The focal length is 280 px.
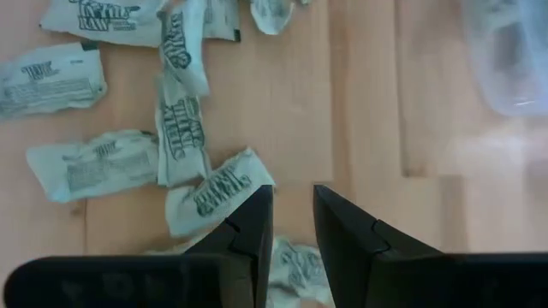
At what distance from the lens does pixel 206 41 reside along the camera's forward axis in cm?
15.0

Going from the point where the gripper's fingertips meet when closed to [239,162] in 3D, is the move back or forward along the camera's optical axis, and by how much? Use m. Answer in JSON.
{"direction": "forward", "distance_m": 0.037}

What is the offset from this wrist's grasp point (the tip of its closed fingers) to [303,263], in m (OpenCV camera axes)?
(0.006, 0.040, 0.039)

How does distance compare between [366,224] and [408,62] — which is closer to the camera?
[366,224]

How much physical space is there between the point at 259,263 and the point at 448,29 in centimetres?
19.0

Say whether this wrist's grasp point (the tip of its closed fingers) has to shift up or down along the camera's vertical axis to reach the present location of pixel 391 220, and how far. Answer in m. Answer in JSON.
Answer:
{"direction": "down", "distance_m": 0.021}

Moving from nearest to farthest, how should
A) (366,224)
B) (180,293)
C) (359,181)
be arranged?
(180,293) → (366,224) → (359,181)

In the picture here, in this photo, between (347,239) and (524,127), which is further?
(524,127)

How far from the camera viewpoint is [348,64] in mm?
163

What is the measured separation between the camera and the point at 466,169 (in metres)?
0.172

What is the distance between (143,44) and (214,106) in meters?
0.047

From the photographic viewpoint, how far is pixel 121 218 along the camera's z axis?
14.0 centimetres

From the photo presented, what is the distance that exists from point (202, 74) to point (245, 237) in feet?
0.291

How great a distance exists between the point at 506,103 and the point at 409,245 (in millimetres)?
174

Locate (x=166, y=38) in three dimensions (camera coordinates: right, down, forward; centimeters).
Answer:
(-5.1, -5.6, 13.5)

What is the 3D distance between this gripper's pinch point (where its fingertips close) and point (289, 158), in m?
0.049

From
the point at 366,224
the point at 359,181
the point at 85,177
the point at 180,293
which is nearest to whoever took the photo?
the point at 180,293

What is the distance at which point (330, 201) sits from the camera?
0.090 m

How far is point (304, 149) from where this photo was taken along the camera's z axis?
0.157 meters

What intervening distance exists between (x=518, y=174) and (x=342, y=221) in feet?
0.563

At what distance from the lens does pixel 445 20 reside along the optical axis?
6.86 inches

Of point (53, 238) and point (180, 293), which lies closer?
point (180, 293)

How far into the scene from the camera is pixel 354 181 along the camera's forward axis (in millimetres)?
160

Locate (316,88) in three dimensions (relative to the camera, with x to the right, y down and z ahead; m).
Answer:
(0.025, -0.037, 0.159)

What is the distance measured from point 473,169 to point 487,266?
16.9cm

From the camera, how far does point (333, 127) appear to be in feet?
0.524

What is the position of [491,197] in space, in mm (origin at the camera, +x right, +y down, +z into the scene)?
(138, 28, 174)
